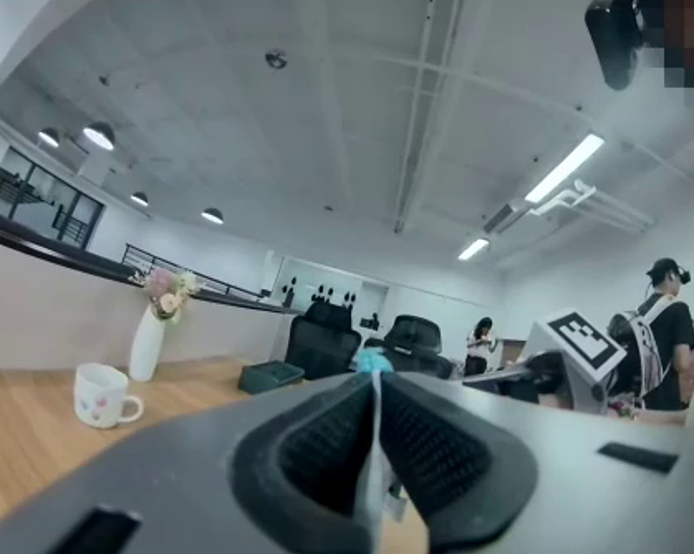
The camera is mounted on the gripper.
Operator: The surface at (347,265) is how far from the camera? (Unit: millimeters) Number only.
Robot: 5218
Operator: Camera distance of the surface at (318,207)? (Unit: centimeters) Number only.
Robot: 551.8
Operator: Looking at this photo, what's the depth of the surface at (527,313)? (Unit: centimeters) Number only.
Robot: 409.2
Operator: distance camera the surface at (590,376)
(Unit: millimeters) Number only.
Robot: 115
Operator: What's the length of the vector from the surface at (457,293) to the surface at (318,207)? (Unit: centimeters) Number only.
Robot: 361.7
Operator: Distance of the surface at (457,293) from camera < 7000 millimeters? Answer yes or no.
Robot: Yes.
